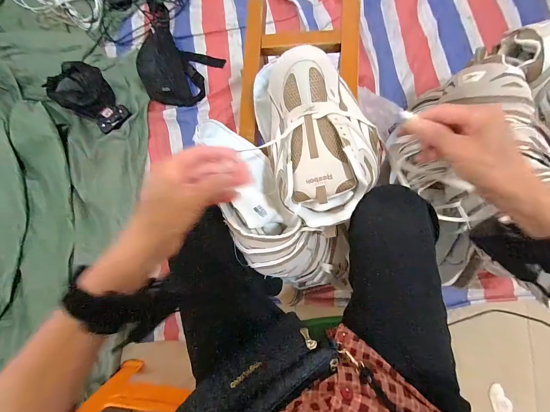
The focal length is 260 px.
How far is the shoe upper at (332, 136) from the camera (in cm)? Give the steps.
Endpoints: (307, 44), (338, 224)
Physical size ≈ 25.2 cm
Size in the image = sqrt((338 - 307)^2 + (224 - 44)^2) = 183 px
Depth = focal length * physical size / size in the image = 260 * 25.2 / 183 = 35.8 cm
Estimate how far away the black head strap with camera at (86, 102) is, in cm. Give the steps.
Endpoints: (47, 77), (122, 125)
Physical size ≈ 28.8 cm
Size in the image = sqrt((122 - 47)^2 + (125 - 77)^2) = 89 px
Depth = focal length * physical size / size in the image = 260 * 28.8 / 89 = 84.1 cm
